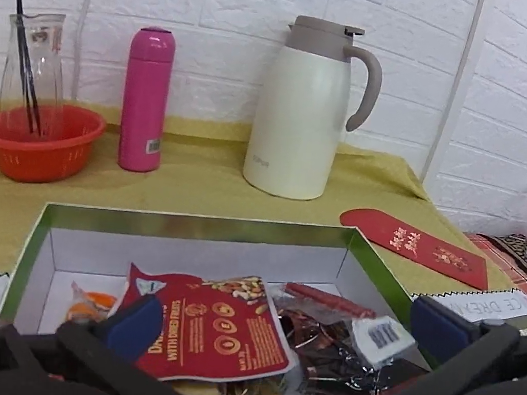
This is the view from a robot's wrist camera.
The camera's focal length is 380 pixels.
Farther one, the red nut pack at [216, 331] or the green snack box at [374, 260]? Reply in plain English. Measured from the camera, the farther of the red nut pack at [216, 331] and the green snack box at [374, 260] is the green snack box.
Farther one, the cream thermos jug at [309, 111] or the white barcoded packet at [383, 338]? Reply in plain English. Measured from the camera, the farther of the cream thermos jug at [309, 111] and the white barcoded packet at [383, 338] is the cream thermos jug.
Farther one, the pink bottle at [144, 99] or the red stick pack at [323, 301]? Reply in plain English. Measured from the camera, the farther of the pink bottle at [144, 99] and the red stick pack at [323, 301] is the pink bottle.
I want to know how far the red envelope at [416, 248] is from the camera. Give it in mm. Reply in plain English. From where the picture was taken, the red envelope at [416, 248] is about 506 mm away.
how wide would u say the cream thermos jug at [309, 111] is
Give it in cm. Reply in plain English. The breadth of the cream thermos jug at [309, 111] is about 14.9 cm.
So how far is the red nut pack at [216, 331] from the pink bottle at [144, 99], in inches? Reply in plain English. The red nut pack at [216, 331] and the pink bottle at [144, 99] are 14.5 in apart.
